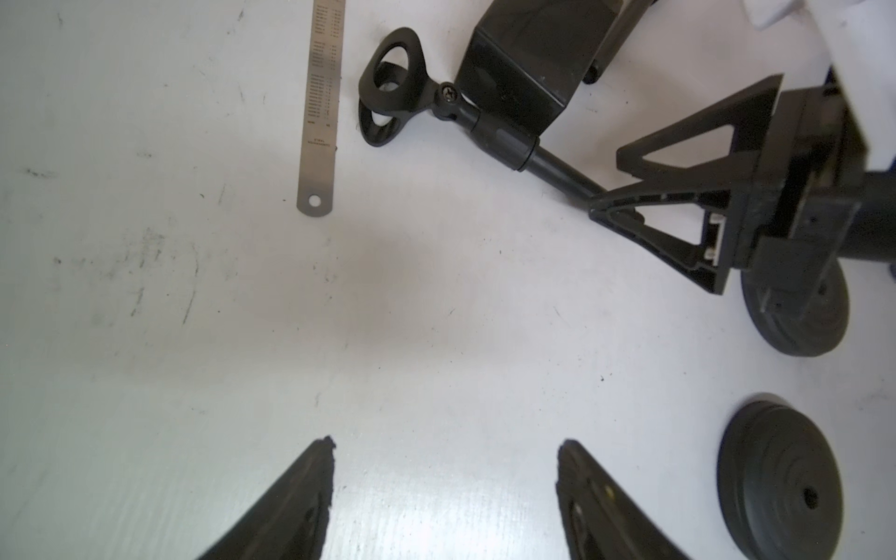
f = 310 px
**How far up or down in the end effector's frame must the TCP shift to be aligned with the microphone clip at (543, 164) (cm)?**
up 5.8 centimeters

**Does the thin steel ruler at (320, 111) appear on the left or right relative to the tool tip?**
left

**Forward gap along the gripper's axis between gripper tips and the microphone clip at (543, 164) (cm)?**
15.9 centimeters

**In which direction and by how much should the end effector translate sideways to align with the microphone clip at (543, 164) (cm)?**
right 6.5 centimeters

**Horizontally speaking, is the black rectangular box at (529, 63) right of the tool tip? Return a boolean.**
true

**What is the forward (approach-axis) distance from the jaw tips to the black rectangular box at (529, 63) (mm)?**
157 millimeters

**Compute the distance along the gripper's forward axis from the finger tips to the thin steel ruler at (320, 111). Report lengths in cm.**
15.2 centimeters

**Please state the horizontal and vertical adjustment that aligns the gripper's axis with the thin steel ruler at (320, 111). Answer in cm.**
left 7.8 centimeters, up 8.8 centimeters

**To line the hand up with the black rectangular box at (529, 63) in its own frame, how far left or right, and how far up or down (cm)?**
right 4.9 centimeters, up 11.2 centimeters

